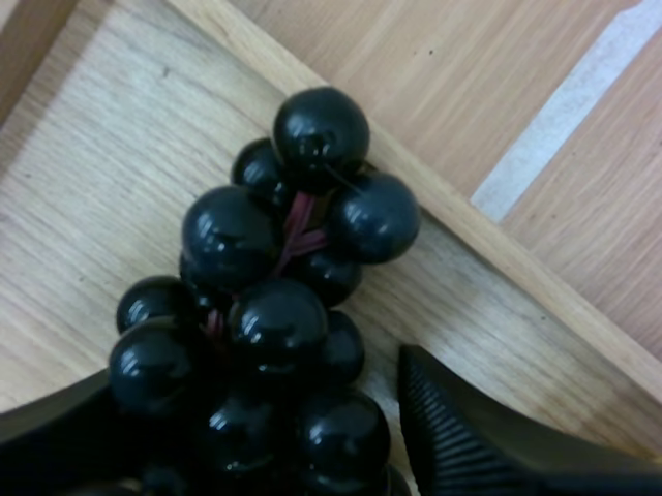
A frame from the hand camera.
Q: To get to the wooden tray at (139,109), must the fruit at (321,126) move right or left in the picture? Answer in JSON.
A: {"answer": "left"}
Q: Is the fruit at (321,126) thinner than 4 centimetres in width? Answer in JSON.
A: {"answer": true}
